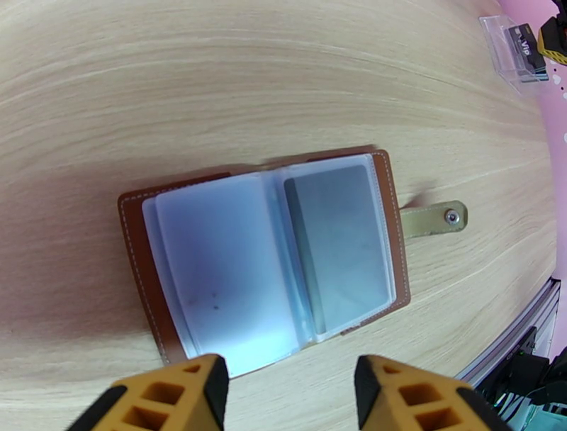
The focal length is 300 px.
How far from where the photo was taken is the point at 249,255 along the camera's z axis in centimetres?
14.0

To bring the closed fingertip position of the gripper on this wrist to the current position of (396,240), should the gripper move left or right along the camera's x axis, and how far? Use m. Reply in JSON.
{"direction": "right", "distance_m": 0.068}

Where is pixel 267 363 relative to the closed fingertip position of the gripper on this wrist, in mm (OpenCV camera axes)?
(-12, 26, 53)

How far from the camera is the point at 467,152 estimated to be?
23.0 cm

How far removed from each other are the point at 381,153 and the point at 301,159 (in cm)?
5.3

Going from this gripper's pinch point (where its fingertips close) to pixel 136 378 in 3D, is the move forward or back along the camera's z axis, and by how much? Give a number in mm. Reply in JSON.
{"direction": "back", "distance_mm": 24}

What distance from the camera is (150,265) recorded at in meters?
0.12

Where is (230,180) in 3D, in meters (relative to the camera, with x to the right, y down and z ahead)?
(-0.025, -0.019, 0.136)

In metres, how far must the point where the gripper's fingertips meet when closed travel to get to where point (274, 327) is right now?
0.05

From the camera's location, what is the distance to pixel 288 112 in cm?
16.2

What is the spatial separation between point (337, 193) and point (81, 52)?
0.17 m

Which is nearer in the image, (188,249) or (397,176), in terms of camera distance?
(188,249)

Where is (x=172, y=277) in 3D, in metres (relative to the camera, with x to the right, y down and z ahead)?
(-0.051, 0.025, 0.127)

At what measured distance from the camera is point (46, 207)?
111 mm

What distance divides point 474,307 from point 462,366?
0.214 feet

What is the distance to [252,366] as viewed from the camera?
140 mm

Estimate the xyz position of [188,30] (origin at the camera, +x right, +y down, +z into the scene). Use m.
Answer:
(-0.056, -0.110, 0.138)

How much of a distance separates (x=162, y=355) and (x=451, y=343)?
0.775 feet

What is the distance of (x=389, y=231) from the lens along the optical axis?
0.580ft

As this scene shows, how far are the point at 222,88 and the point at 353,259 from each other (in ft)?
0.39

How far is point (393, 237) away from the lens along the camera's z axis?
17.8 centimetres

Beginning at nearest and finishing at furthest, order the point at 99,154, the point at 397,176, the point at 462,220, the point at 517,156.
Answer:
1. the point at 99,154
2. the point at 462,220
3. the point at 397,176
4. the point at 517,156

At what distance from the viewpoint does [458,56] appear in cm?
23.8

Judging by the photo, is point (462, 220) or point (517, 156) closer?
point (462, 220)

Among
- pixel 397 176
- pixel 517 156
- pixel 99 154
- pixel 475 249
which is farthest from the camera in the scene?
pixel 517 156

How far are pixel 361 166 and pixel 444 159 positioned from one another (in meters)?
0.10

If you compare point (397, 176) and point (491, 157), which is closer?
point (397, 176)
